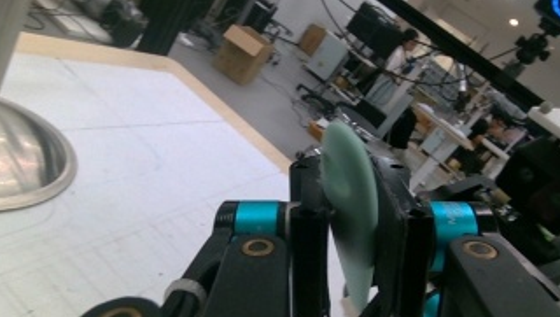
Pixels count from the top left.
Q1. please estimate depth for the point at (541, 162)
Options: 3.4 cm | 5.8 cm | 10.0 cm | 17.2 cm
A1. 17.2 cm

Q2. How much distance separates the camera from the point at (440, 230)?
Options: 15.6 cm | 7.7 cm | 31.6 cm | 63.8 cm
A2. 7.7 cm

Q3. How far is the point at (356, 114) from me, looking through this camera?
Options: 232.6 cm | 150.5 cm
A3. 232.6 cm

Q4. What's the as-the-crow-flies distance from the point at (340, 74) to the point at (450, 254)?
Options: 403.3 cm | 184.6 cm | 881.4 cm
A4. 403.3 cm

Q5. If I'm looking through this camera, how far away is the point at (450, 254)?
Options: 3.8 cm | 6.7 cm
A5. 6.7 cm

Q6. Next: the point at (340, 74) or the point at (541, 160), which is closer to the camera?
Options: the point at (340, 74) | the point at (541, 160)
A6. the point at (541, 160)

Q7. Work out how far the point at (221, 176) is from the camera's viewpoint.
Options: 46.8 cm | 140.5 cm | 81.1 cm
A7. 46.8 cm

